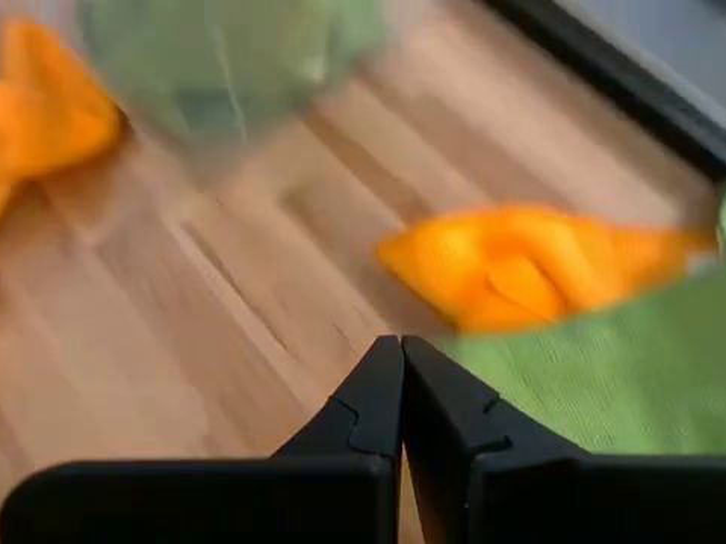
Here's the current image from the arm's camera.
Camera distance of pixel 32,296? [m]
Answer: ~0.252 m
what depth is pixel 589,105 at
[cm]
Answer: ~28.9 cm
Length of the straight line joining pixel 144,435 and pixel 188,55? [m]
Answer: ~0.179 m
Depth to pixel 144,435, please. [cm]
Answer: ~23.0 cm
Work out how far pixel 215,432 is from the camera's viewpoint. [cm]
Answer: ~23.1 cm
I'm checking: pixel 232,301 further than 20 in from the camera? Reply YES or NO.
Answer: NO
